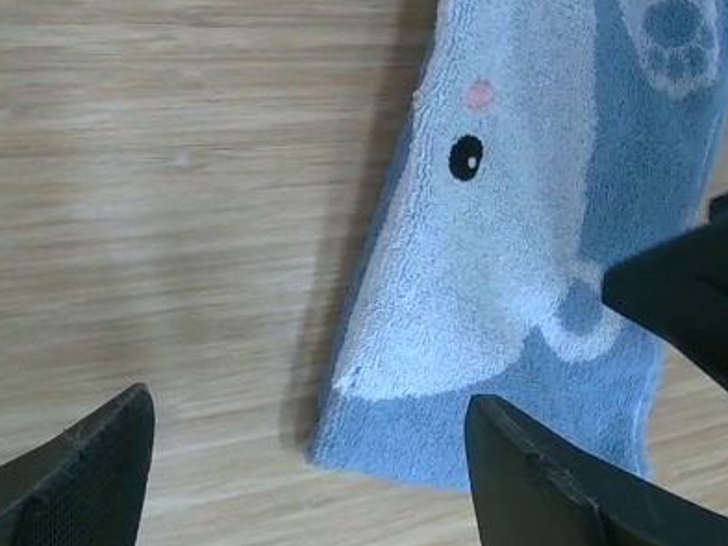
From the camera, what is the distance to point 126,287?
8.08 inches

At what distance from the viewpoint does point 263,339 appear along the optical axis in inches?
8.80

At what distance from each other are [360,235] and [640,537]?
168mm

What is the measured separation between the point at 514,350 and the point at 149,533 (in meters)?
0.13

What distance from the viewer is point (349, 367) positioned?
0.22 m

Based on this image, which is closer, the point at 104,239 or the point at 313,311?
the point at 104,239

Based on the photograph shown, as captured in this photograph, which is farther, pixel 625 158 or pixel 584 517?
pixel 625 158

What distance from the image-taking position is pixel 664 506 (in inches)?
3.45

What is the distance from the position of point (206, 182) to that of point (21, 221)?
0.170 ft

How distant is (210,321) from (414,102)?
0.09 metres

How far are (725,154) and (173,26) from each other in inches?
8.55

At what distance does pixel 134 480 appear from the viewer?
0.13 m

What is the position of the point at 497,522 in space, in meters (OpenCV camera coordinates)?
(0.023, 0.043, 0.123)

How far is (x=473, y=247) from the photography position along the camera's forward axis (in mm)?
231

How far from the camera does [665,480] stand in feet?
0.98

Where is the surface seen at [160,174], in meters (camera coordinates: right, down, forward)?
(-0.058, -0.028, 0.207)

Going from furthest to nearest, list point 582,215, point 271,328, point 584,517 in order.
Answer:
1. point 582,215
2. point 271,328
3. point 584,517

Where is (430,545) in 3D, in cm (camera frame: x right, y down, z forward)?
(2.4, 9.7, 25.6)

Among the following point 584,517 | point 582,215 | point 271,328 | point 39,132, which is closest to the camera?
point 584,517

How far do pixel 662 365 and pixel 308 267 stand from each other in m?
0.16

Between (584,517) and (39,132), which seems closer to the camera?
(584,517)

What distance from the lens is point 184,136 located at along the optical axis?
0.685 feet

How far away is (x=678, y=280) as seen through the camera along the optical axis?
8.12 inches
